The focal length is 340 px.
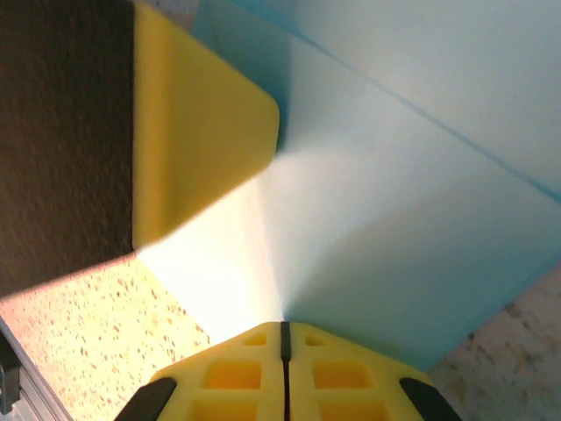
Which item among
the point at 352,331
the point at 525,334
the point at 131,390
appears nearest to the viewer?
the point at 525,334

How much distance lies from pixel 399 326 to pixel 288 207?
37 millimetres

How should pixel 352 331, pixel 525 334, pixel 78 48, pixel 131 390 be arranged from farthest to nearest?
pixel 131 390, pixel 352 331, pixel 525 334, pixel 78 48

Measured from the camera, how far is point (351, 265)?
7.9 cm

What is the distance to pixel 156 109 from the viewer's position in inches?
1.88

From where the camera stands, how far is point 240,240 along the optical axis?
0.096 meters

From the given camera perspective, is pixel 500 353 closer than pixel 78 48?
No

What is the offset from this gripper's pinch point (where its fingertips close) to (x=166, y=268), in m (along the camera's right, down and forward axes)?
(-0.042, -0.015, 0.028)

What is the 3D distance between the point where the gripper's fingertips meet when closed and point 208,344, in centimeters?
3.7

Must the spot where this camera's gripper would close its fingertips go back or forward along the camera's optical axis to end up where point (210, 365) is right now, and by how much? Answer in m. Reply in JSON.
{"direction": "back", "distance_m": 0.025}

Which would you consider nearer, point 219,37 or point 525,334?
point 525,334

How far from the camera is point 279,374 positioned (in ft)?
0.209

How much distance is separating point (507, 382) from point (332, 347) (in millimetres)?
34

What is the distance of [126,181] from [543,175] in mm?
66

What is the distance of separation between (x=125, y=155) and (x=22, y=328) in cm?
25.2

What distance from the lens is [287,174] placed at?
8.4cm

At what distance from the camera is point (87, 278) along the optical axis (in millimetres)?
157

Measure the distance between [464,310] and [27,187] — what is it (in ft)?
0.252

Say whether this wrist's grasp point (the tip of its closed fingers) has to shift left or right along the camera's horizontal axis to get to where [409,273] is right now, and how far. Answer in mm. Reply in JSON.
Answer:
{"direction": "right", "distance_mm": 26}

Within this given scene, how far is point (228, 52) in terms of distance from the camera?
0.278ft

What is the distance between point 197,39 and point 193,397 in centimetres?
8.3

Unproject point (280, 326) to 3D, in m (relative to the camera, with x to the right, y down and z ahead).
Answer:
(0.000, 0.028, 0.086)

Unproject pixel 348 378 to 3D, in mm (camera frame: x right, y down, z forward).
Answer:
(14, 34, 70)

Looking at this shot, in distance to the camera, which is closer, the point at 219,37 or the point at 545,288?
the point at 545,288

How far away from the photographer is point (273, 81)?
8.0 centimetres

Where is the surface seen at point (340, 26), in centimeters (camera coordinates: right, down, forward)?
(1.2, -3.8, 6.8)

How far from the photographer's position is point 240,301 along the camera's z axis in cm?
10.2
